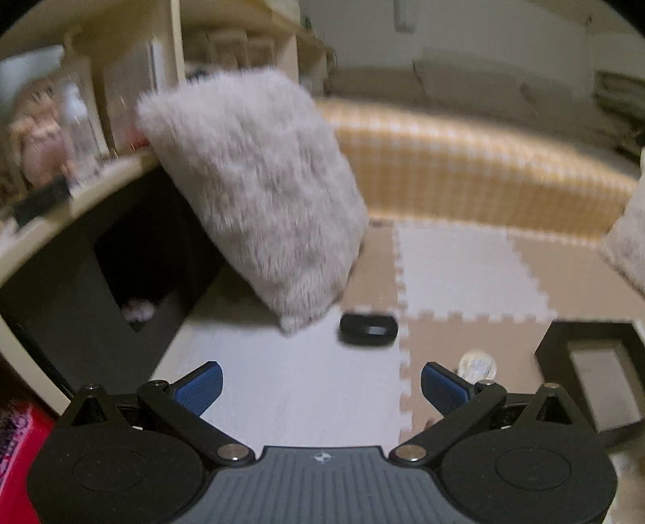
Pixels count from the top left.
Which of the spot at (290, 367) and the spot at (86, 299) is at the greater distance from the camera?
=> the spot at (290, 367)
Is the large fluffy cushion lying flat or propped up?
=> propped up at a slant
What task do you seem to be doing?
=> I may be about to pick up one of the small items on the floor mat, but the photo doesn't make the task certain.
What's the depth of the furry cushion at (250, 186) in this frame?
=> around 32.1 centimeters
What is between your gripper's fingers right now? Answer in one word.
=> nothing
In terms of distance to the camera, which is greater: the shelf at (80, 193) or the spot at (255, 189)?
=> the spot at (255, 189)
